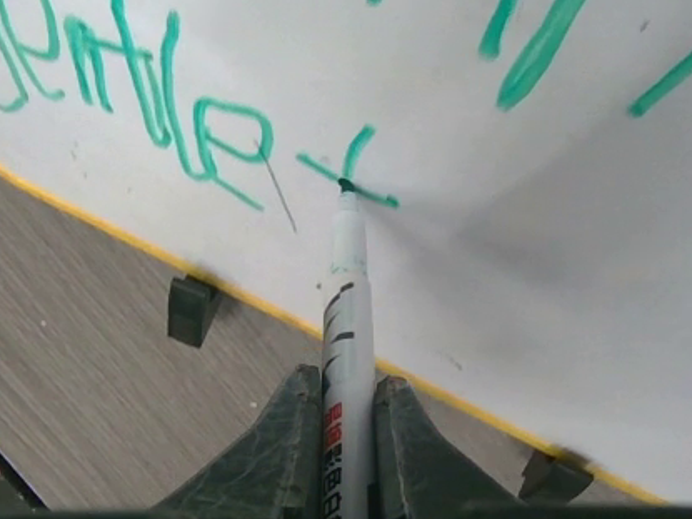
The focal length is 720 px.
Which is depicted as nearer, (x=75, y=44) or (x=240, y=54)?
(x=240, y=54)

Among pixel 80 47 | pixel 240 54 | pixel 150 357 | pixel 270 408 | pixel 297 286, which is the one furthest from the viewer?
pixel 150 357

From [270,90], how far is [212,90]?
0.018m

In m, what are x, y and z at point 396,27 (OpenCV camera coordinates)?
(0.009, -0.043, 0.136)

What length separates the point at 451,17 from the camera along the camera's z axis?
0.129 m

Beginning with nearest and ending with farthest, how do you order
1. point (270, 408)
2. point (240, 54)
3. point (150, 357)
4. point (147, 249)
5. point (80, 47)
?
point (270, 408) → point (240, 54) → point (80, 47) → point (147, 249) → point (150, 357)

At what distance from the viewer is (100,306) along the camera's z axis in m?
0.293

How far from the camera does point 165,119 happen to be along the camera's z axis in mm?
193

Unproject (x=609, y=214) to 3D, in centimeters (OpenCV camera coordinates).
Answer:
(5.4, -0.9, 14.7)

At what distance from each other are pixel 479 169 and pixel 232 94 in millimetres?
61

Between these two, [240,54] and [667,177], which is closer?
[667,177]

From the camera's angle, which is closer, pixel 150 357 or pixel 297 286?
pixel 297 286

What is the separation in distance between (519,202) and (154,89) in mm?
95

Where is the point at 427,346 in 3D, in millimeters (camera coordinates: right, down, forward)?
(26, 27, 223)

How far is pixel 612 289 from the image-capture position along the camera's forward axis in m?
0.164

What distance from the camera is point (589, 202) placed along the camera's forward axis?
0.483 ft

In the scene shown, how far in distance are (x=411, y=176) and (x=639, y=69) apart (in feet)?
0.192

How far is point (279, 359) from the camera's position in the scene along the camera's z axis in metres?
0.285

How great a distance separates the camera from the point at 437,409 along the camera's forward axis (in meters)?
0.276

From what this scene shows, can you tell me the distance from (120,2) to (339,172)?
0.202 feet

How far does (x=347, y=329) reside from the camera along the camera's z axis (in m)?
0.142

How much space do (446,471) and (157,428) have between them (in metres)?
0.231

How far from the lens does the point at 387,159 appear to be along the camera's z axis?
6.50 inches
